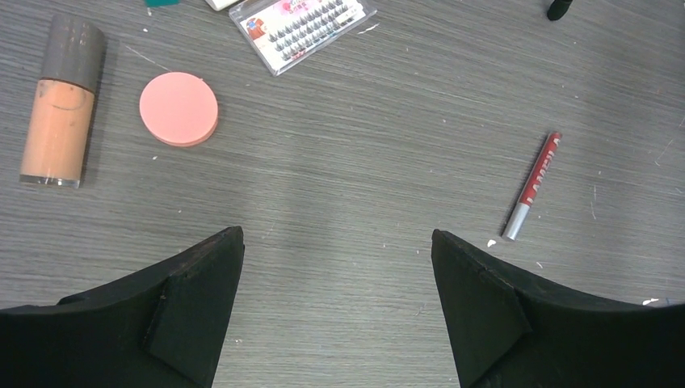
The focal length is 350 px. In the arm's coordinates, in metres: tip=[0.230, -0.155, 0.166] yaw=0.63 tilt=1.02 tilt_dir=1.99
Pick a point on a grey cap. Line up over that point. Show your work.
Grey cap: at (74, 50)
Spot straight below the gripper: (283, 237)
Offset right in the picture ~ -0.148 m
Offset up in the picture ~ 0.126 m
Picture right, in the arm's axes = (cos(yaw), sin(yaw)) = (cos(0.63), sin(0.63)) = (0.808, 0.589)
Picture up, in the arm's axes = (-sin(yaw), cos(yaw)) = (-0.589, 0.808)
Move = offset right * picture right + offset up * picture up = -0.148 * (0.808, 0.589) + 0.126 * (-0.589, 0.808) = (-0.194, 0.015) m
Target = tip + move = (0.230, -0.155) + (-0.194, 0.015) = (0.036, -0.140) m
Length of the move = sqrt((-0.194)**2 + 0.015**2) = 0.195 m
Lined up before moving (within 0.02 m)? 0.195 >= 0.02, so no
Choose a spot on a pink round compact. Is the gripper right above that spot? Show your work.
Pink round compact: at (179, 107)
Spot straight below the gripper: (283, 237)
Offset right in the picture ~ -0.082 m
Offset up in the picture ~ 0.097 m
Picture right, in the arm's axes = (cos(yaw), sin(yaw)) = (cos(0.63), sin(0.63)) = (0.808, 0.589)
Picture up, in the arm's axes = (-sin(yaw), cos(yaw)) = (-0.589, 0.808)
Move = offset right * picture right + offset up * picture up = -0.082 * (0.808, 0.589) + 0.097 * (-0.589, 0.808) = (-0.123, 0.030) m
Target = tip + move = (0.230, -0.155) + (-0.123, 0.030) = (0.107, -0.125) m
Length of the move = sqrt((-0.123)**2 + 0.030**2) = 0.127 m
Lined up (within 0.02 m)? 0.127 >= 0.02, so no
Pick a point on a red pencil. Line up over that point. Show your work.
Red pencil: at (514, 224)
Spot straight below the gripper: (283, 237)
Offset right in the picture ~ 0.228 m
Offset up in the picture ~ 0.011 m
Picture right, in the arm's axes = (cos(yaw), sin(yaw)) = (cos(0.63), sin(0.63)) = (0.808, 0.589)
Picture up, in the arm's axes = (-sin(yaw), cos(yaw)) = (-0.589, 0.808)
Move = offset right * picture right + offset up * picture up = 0.228 * (0.808, 0.589) + 0.011 * (-0.589, 0.808) = (0.178, 0.143) m
Target = tip + move = (0.230, -0.155) + (0.178, 0.143) = (0.408, -0.012) m
Length of the move = sqrt(0.178**2 + 0.143**2) = 0.228 m
Lined up before moving (within 0.02 m)? 0.228 >= 0.02, so no
